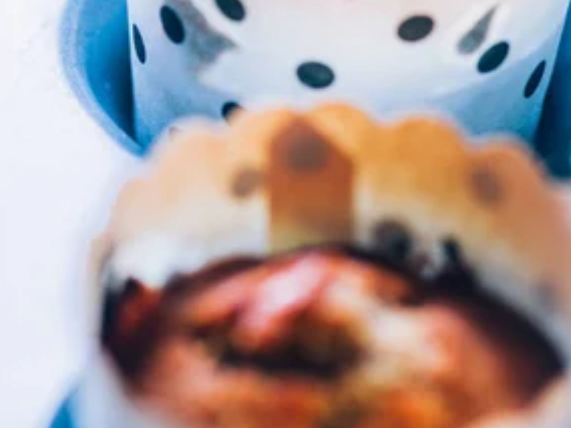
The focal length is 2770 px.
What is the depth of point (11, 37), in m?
0.414
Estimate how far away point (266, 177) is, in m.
0.343
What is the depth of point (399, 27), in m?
0.365
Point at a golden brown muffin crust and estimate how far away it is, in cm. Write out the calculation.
Location: (326, 356)
Endpoints: (105, 344), (559, 364)
Span in pixels = √((559 − 105)² + (364 − 344)²) = 454 px
Real span ≈ 5.4 cm
Depth = focal length × real span / span in pixels = 2770 × 5.4 / 454 = 32.9 cm
